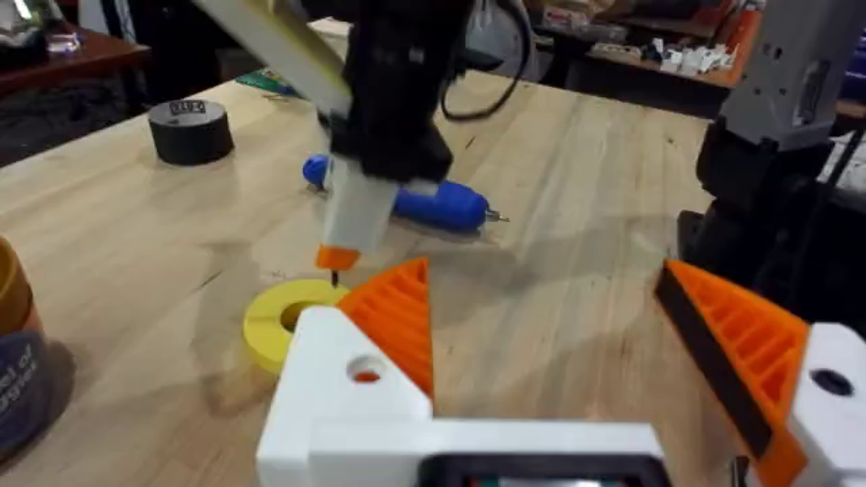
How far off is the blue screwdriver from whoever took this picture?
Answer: Around 19.0 inches.
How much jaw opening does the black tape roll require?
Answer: Roughly 3.3 inches.
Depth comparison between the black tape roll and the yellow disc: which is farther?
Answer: It's the black tape roll.
